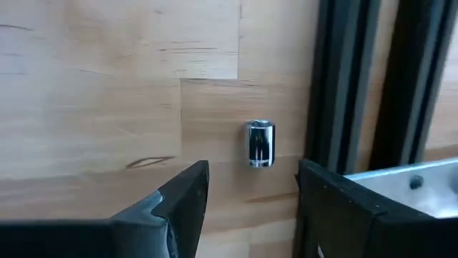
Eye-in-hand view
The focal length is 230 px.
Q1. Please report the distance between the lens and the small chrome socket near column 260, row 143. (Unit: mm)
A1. 122 mm

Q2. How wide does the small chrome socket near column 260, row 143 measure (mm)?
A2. 16 mm

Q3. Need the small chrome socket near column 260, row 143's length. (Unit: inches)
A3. 1 in

